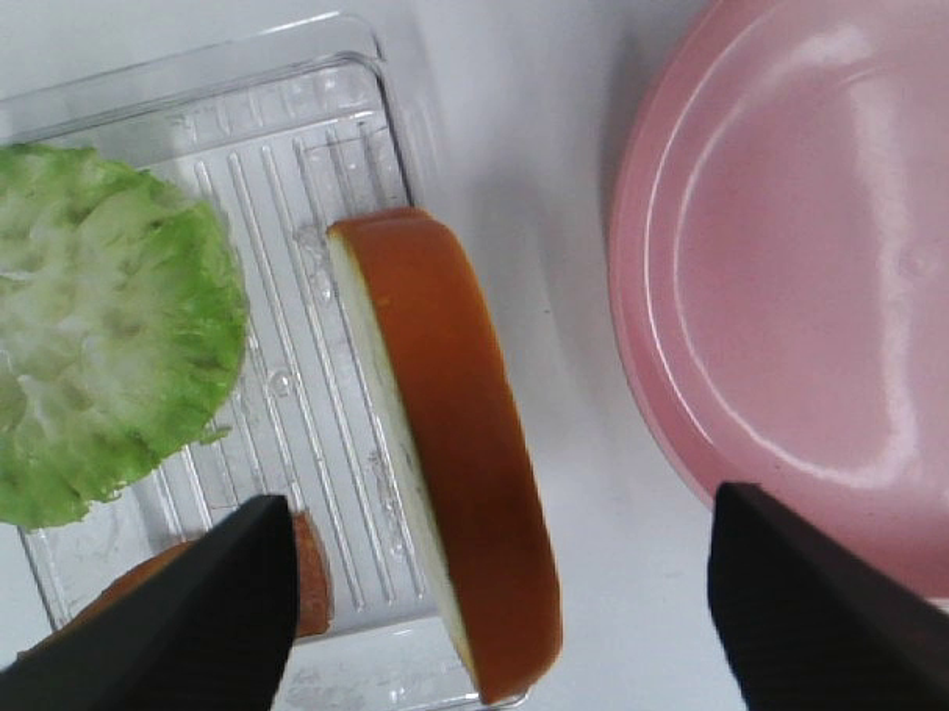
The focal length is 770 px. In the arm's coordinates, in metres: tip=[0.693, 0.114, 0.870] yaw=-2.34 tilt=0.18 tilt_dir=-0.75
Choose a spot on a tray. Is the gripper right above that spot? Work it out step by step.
Tray: at (269, 124)
Spot straight below the gripper: (496, 521)
Error right in the image ≈ -0.073 m
Error up in the image ≈ 0.074 m
Image right, in the arm's axes = (cos(yaw), sin(yaw)) = (cos(-2.34), sin(-2.34)) = (-0.696, -0.718)
Image up, in the arm's axes = (-sin(yaw), cos(yaw)) = (0.718, -0.696)
Move = error right * image right + error up * image up = -0.073 * (-0.696, -0.718) + 0.074 * (0.718, -0.696) = (0.104, 0.001) m
Goal = tip + move = (0.693, 0.114) + (0.104, 0.001) = (0.797, 0.115) m
Distance to move = sqrt(0.104^2 + 0.001^2) = 0.104 m
Lined up (within 0.02 m)? 0.104 >= 0.02, so no
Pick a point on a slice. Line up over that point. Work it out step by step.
Slice: at (418, 319)
Spot straight below the gripper: (496, 521)
Error right in the image ≈ -0.014 m
Error up in the image ≈ 0.033 m
Image right, in the arm's axes = (cos(yaw), sin(yaw)) = (cos(-2.34), sin(-2.34)) = (-0.696, -0.718)
Image up, in the arm's axes = (-sin(yaw), cos(yaw)) = (0.718, -0.696)
Move = error right * image right + error up * image up = -0.014 * (-0.696, -0.718) + 0.033 * (0.718, -0.696) = (0.033, -0.013) m
Goal = tip + move = (0.693, 0.114) + (0.033, -0.013) = (0.726, 0.101) m
Distance to move = sqrt(0.033^2 + (-0.013)^2) = 0.035 m
Already lined up (within 0.02 m)? 0.035 >= 0.02, so no
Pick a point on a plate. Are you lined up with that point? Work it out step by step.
Plate: at (807, 217)
Spot straight below the gripper: (496, 521)
Error right in the image ≈ 0.100 m
Error up in the image ≈ 0.048 m
Image right, in the arm's axes = (cos(yaw), sin(yaw)) = (cos(-2.34), sin(-2.34)) = (-0.696, -0.718)
Image up, in the arm's axes = (-sin(yaw), cos(yaw)) = (0.718, -0.696)
Move = error right * image right + error up * image up = 0.100 * (-0.696, -0.718) + 0.048 * (0.718, -0.696) = (-0.035, -0.105) m
Goal = tip + move = (0.693, 0.114) + (-0.035, -0.105) = (0.658, 0.009) m
Distance to move = sqrt((-0.035)^2 + (-0.105)^2) = 0.111 m
Lined up (within 0.02 m)? 0.111 >= 0.02, so no
